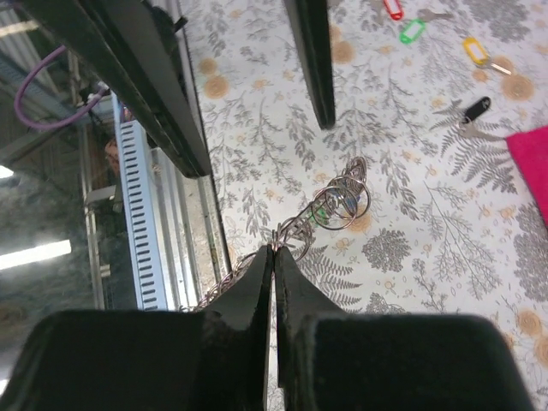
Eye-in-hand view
### what is distance between pixel [344, 346] and pixel [61, 30]
Answer in cm.
10 centimeters

### I want to know how far pixel [344, 346] is from the camera. Answer in cm.
3 centimeters

### Between pixel [111, 84] and pixel [360, 271], which is at greater depth?
pixel [360, 271]

### What's the depth of pixel [382, 342] in this frame? Answer in cm.
3 centimeters

### Find the distance between pixel [192, 148] and the camera. Answer in cm.
11 centimeters

### What's the camera's distance to pixel [187, 151]? Answer in cm.
11 centimeters

### Tell me how far into the scene pixel [61, 30] sits, measured from the camera. Answer in cm.
8 centimeters

### Calculate the distance from pixel [192, 148] to pixel [111, 84]. Answer in cm.
3 centimeters

